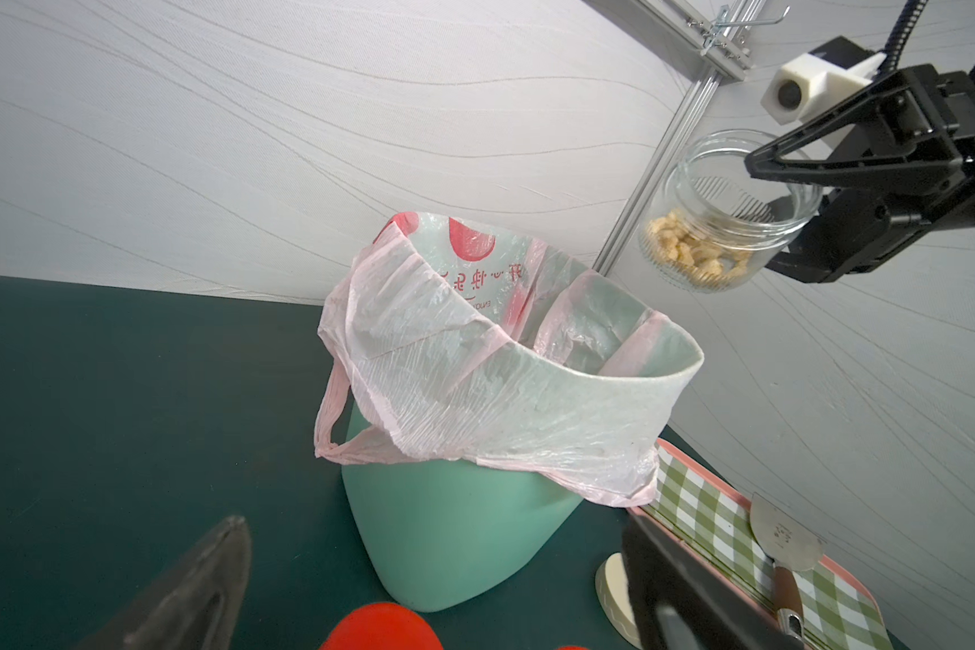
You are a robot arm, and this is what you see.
How much left-right adjustment before the fingers are lined up with the mint-green bin at (457, 521)? Answer: right by 16 mm
Give the depth of the mint-green bin at (457, 521) relative to the camera. Answer: 254 mm
